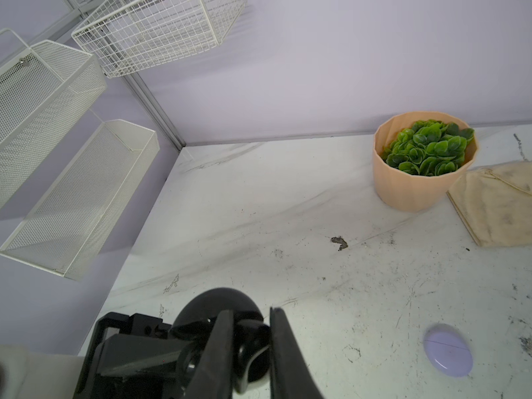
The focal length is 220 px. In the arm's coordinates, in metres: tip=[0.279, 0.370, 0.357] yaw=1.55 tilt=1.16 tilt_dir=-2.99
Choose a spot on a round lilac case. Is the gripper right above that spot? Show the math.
Round lilac case: pixel (448, 349)
Where the gripper would land: (247, 320)
Error right in the image ≈ 0.156 m
Error up in the image ≈ 0.009 m (as if seen from straight overhead; perspective puts the point's pixel below the landing spot)
Image right, in the arm's axes = (cos(yaw), sin(yaw)) = (cos(1.55), sin(1.55)) = (0.021, 1.000)
Image up, in the arm's axes = (-sin(yaw), cos(yaw)) = (-1.000, 0.021)
Move = error right × image right + error up × image up = 0.156 × (0.021, 1.000) + 0.009 × (-1.000, 0.021) = (-0.006, 0.156) m
Target = tip + move = (0.279, 0.370) + (-0.006, 0.156) = (0.273, 0.526) m
Length of the move = √((-0.006)² + 0.156²) = 0.156 m
Lined up (within 0.02 m)? 0.156 ≥ 0.02, so no
